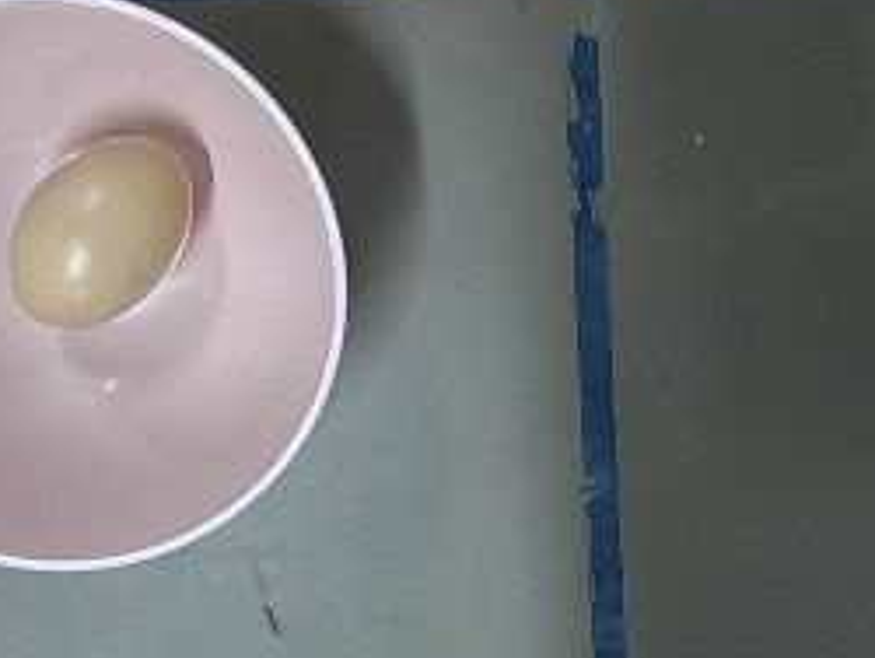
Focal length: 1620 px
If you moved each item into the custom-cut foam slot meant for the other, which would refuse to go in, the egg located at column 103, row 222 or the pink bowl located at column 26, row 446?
The pink bowl
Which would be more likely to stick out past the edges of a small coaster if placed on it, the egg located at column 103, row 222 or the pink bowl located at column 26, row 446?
The pink bowl
